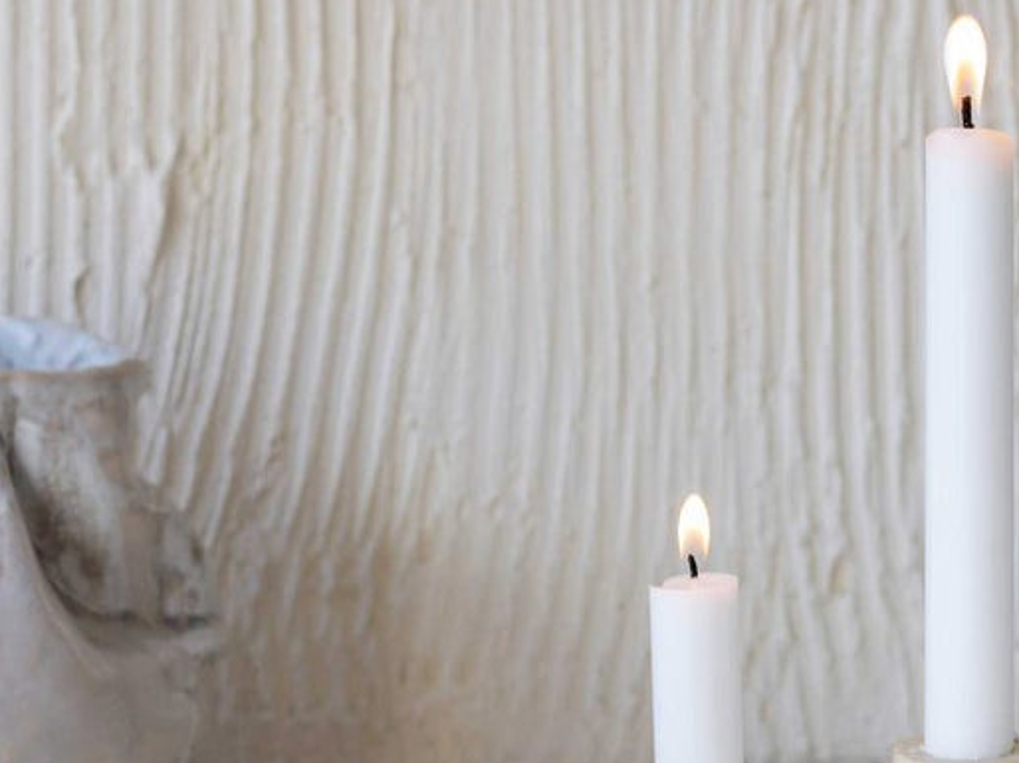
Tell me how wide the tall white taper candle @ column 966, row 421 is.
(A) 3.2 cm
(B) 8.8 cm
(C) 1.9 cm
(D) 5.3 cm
(C)
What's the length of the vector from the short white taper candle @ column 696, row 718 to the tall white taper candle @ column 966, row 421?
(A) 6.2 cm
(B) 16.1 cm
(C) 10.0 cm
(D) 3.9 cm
(C)
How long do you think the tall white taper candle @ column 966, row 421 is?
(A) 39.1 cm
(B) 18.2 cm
(B)
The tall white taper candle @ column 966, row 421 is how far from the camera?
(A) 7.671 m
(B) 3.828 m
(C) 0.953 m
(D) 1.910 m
(C)
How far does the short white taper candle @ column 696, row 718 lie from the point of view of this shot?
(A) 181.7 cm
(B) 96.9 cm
(B)
